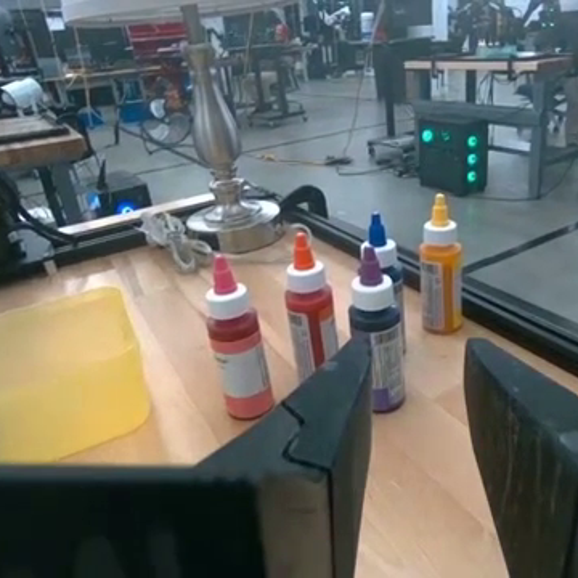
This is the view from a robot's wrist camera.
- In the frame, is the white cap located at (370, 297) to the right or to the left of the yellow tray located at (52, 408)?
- right
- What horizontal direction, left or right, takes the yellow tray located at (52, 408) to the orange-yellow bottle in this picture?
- right
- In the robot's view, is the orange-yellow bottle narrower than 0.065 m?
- yes
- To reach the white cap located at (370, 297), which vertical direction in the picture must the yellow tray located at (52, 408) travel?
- up
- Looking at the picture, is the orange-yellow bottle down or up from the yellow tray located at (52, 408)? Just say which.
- up
